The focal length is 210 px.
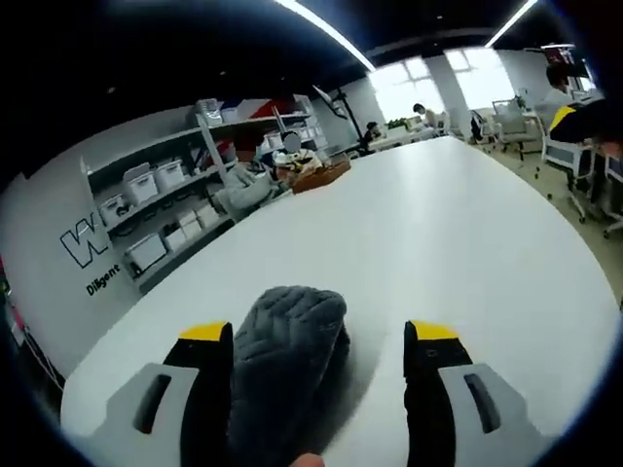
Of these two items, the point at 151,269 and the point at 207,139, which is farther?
the point at 207,139

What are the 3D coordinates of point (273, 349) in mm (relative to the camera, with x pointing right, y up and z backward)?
(-27, -74, -114)

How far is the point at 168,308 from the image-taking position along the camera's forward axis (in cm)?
41.2

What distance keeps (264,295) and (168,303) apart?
0.48 m

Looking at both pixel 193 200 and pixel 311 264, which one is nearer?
pixel 311 264

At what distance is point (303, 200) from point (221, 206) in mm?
2190

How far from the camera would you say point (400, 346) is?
0.490ft

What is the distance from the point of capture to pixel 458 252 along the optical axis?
0.22m

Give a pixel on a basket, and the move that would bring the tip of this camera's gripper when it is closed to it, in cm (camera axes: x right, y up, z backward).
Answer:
(319, 175), offset (2.6, 34.4, -89.6)

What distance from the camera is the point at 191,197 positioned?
7.842 feet

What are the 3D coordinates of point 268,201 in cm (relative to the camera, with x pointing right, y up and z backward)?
(-30.5, 20.4, -130.6)

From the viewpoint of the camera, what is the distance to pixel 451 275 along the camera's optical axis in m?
0.19

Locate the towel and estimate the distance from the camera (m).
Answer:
(283, 359), 0.108 m

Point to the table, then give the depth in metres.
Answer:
(458,243), 0.229 metres

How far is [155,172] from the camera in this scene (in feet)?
4.89

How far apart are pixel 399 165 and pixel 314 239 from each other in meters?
0.58

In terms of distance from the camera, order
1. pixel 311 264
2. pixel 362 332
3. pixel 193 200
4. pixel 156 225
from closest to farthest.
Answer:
pixel 362 332, pixel 311 264, pixel 156 225, pixel 193 200

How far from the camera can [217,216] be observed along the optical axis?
2.34m

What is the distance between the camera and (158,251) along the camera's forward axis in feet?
5.50

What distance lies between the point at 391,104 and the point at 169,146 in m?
5.29
